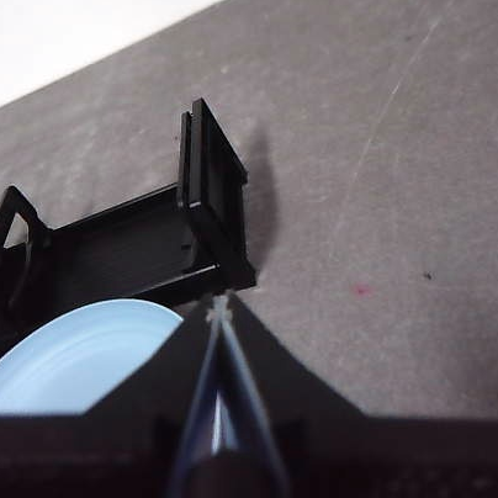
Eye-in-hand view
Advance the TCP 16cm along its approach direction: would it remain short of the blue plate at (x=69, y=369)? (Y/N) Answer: Y.
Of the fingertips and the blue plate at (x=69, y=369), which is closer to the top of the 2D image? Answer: The fingertips.
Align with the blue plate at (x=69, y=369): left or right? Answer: left
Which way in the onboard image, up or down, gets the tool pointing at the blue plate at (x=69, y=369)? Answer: down
